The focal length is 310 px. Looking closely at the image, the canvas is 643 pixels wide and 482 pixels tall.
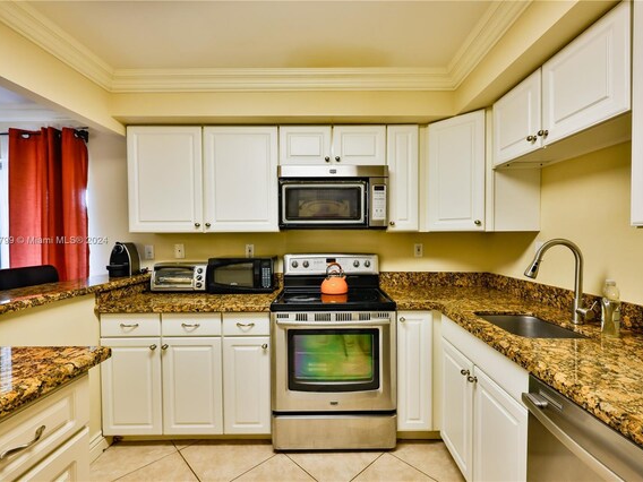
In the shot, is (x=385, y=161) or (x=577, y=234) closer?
(x=577, y=234)

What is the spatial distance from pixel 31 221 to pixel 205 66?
2.00m

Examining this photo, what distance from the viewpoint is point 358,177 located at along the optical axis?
2.10 m

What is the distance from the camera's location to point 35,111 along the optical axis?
2.59 meters

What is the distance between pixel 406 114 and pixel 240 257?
160 centimetres

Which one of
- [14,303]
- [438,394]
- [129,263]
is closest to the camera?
[14,303]

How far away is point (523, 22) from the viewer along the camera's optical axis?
1359 mm

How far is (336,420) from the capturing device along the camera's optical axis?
185 centimetres

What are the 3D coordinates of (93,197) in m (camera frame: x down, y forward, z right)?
(-0.37, 2.62, -1.93)

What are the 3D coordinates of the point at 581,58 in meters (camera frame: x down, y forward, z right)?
(-0.72, 1.19, 1.02)

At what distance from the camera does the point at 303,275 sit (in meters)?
2.34

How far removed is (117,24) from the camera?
1.60 m

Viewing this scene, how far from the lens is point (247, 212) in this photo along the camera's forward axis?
86.7 inches

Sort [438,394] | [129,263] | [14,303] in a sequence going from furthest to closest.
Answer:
[129,263] → [438,394] → [14,303]

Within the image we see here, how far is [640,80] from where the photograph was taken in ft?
3.09

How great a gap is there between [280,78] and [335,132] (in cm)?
50

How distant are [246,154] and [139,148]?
76 cm

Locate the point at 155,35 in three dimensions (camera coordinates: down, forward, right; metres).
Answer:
(-1.12, 1.68, -0.90)

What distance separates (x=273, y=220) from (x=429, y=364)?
1.41 metres

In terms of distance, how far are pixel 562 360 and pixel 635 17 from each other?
44.4 inches

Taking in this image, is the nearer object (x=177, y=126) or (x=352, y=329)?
(x=352, y=329)

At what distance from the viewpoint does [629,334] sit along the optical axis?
48.8 inches

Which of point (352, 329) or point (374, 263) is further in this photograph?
point (374, 263)
